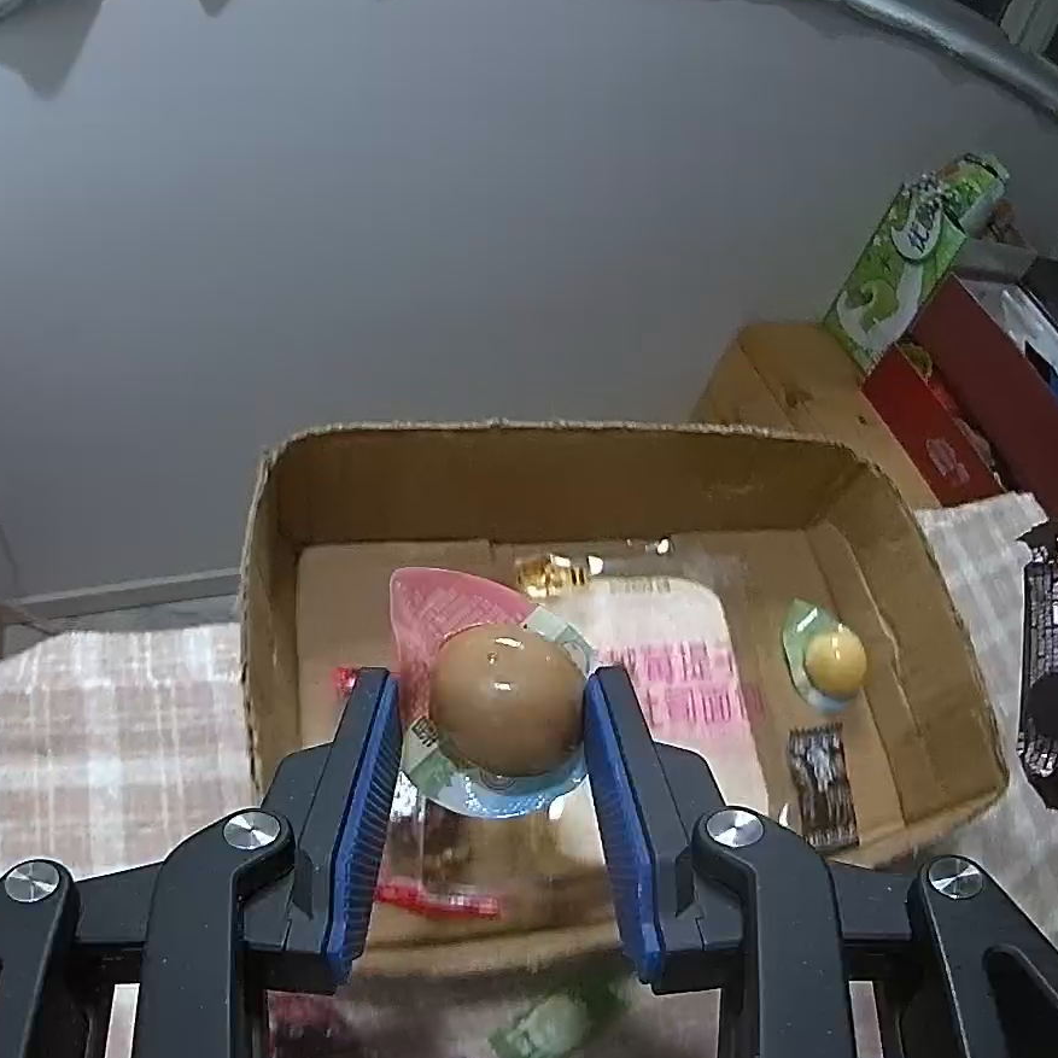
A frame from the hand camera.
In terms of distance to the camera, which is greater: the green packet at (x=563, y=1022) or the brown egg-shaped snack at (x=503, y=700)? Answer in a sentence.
Of the green packet at (x=563, y=1022) and the brown egg-shaped snack at (x=503, y=700), the more remote from the camera is the green packet.
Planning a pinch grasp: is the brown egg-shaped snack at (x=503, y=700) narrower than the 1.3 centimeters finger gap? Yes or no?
no
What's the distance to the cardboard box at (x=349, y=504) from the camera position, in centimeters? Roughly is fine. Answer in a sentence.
Seen from the camera, the cardboard box at (x=349, y=504) lies at a depth of 27 centimeters.
